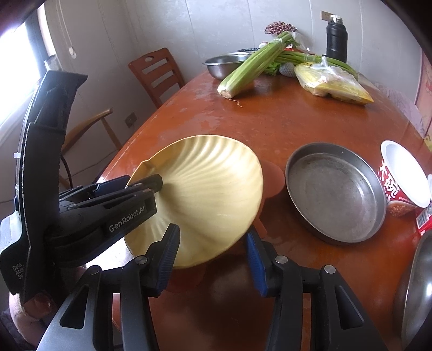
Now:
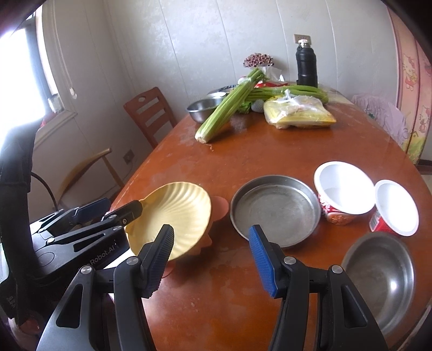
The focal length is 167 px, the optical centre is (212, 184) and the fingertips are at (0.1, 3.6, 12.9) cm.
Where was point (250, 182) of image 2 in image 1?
[304, 147]
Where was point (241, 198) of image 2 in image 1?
[293, 166]
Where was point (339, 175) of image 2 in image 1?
[396, 158]
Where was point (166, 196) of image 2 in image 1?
[184, 155]
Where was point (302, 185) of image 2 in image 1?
[362, 161]
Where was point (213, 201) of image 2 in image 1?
[262, 164]
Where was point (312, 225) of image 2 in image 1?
[375, 214]
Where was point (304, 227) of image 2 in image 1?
[367, 216]
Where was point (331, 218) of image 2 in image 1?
[392, 207]
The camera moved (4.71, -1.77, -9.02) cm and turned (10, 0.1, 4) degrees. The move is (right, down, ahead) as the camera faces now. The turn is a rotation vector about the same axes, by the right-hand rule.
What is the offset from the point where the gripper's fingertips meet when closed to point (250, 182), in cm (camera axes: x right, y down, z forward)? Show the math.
Match in image 1: (304, 147)
Lens distortion: too large to triangulate
Depth by eye ~ 27.8 cm
Right of the camera = (x - centre x) * depth / focal length = (250 - 212) * 27.8 / 167 = 6.3 cm
Down from the camera = (y - centre y) * depth / focal length = (182 - 184) * 27.8 / 167 = -0.3 cm
From the fingertips = (right, down, depth) - fingertips = (6.3, -0.3, 27.8) - (0.1, 3.6, 12.9) = (6.2, -3.9, 14.9) cm
If I closed now, would that point be between the fingertips? no
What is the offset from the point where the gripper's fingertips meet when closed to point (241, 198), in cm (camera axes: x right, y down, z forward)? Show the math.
Match in image 1: (293, 166)
Lens distortion: too large to triangulate
Depth by eye ~ 27.6 cm
Right of the camera = (x - centre x) * depth / focal length = (241 - 212) * 27.6 / 167 = 4.8 cm
Down from the camera = (y - centre y) * depth / focal length = (198 - 184) * 27.6 / 167 = 2.3 cm
From the fingertips = (right, down, depth) - fingertips = (4.8, 2.3, 27.6) - (0.1, 3.6, 12.9) = (4.7, -1.3, 14.7) cm
If I closed now, would that point be between the fingertips? no
